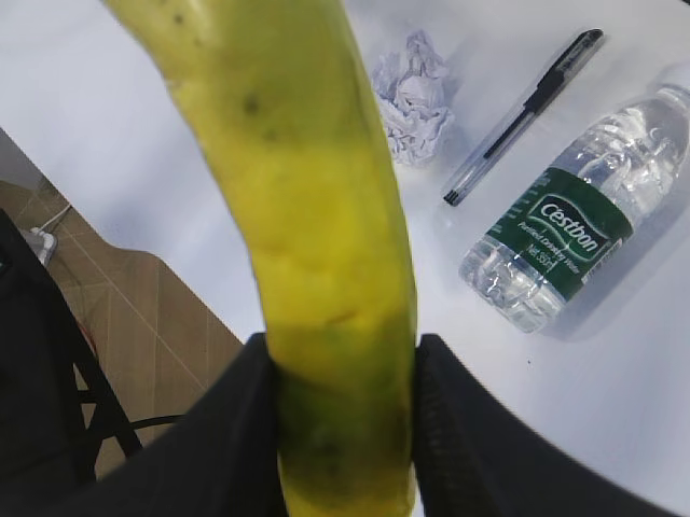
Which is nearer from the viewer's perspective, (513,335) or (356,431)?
(356,431)

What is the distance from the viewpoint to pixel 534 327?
0.989ft

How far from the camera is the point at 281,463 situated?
108 millimetres

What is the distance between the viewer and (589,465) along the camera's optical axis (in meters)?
0.309

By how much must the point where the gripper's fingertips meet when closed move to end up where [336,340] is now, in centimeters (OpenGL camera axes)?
(-0.1, 0.8, 2.9)

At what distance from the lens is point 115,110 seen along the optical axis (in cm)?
50.3

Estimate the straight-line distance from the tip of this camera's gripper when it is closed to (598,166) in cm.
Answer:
23.0

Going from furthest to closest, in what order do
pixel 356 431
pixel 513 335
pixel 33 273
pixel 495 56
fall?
pixel 33 273, pixel 495 56, pixel 513 335, pixel 356 431

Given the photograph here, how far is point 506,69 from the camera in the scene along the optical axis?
0.379m

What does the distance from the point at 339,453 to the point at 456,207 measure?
0.287 meters

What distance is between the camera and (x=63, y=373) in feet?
1.524

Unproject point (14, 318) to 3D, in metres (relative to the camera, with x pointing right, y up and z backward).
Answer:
(-0.283, -0.068, -0.454)

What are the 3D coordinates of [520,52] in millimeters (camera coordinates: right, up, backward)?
(123, 132, -379)

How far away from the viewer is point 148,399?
1243 millimetres

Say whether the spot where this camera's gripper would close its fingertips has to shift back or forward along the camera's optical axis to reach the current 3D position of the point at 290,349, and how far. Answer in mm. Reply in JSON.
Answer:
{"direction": "back", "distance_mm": 26}

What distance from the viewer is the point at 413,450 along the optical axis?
10.9cm

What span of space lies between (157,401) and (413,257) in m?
1.053

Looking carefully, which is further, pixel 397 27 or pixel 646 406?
pixel 397 27

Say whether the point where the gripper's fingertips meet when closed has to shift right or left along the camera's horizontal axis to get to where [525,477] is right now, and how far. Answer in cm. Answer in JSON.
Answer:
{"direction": "right", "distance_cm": 2.3}

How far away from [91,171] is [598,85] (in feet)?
1.418

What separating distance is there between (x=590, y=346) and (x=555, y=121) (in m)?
0.149

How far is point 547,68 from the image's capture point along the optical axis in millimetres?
370

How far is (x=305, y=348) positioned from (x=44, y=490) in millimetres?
466

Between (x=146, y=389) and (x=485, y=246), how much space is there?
3.771ft

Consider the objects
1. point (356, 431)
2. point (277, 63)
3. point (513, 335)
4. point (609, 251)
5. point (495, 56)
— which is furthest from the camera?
point (495, 56)

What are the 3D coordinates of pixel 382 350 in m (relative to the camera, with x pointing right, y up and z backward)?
(0.006, -0.020, -0.095)

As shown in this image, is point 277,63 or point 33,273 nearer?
point 277,63
